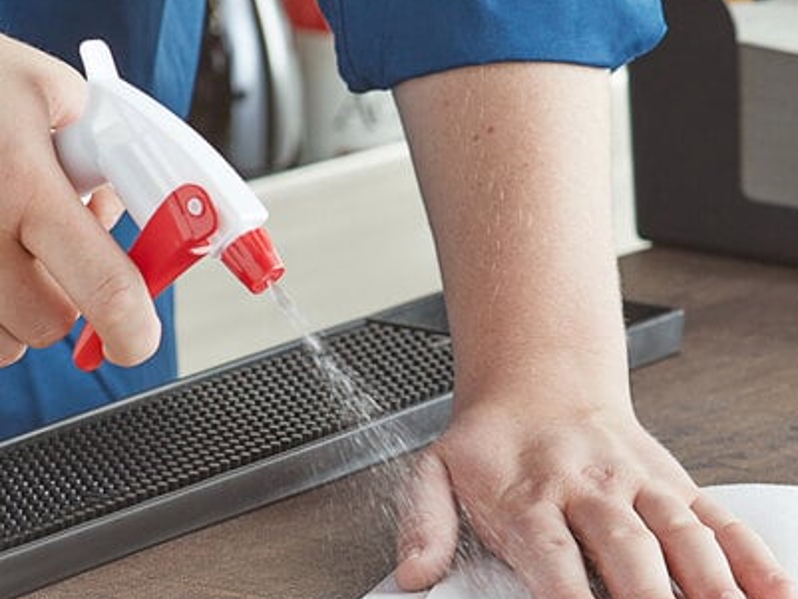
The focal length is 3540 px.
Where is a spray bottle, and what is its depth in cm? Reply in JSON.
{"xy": [162, 188], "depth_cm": 140.9}
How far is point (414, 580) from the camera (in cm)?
149.9
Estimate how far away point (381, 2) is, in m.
1.67
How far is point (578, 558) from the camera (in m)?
1.49
